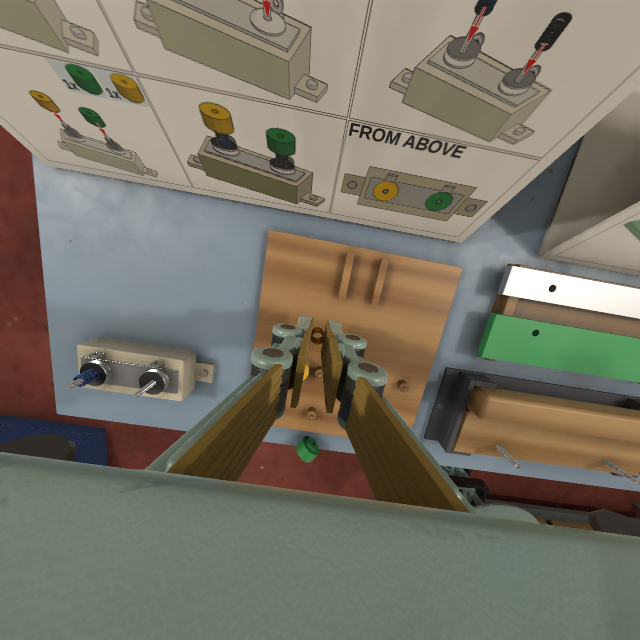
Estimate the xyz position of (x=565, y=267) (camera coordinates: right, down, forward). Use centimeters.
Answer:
(27.3, -5.8, 26.6)

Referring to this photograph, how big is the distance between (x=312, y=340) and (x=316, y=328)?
13 mm

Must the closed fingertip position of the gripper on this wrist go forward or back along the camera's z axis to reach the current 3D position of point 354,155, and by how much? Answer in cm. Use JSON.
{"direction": "back", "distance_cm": 2.1}

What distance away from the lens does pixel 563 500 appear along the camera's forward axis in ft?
4.708

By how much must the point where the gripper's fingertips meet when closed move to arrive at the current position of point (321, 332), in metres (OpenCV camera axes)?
(0.004, -0.009, 0.011)

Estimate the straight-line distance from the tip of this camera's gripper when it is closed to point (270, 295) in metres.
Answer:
0.093

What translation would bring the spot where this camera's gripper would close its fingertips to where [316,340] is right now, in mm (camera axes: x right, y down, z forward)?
(-1, -1, 20)

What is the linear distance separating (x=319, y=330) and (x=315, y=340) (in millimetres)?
12

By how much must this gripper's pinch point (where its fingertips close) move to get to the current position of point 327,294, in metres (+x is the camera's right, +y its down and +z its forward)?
(0.011, -0.048, 0.062)

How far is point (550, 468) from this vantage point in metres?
0.331

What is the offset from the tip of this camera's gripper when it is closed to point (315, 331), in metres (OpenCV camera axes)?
(-0.002, -0.010, 0.011)

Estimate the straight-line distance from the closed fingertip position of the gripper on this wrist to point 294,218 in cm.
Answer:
13.8

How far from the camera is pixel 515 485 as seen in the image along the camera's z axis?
140.3 cm

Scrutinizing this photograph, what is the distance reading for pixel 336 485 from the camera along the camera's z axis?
4.541 ft

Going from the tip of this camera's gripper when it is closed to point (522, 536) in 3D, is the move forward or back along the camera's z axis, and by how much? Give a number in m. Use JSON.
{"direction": "back", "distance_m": 0.171}

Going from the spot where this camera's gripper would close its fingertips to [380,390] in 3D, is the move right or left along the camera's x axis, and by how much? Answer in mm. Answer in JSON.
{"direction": "right", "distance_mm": 33}

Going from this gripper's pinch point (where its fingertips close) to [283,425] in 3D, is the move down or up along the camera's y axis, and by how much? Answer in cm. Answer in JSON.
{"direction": "down", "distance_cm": 11.2}

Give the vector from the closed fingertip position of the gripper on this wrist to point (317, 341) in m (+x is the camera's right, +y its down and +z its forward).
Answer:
(0.000, 0.000, 0.019)

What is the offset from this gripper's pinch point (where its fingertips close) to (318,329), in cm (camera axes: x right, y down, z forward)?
(0.1, -1.1, 1.6)
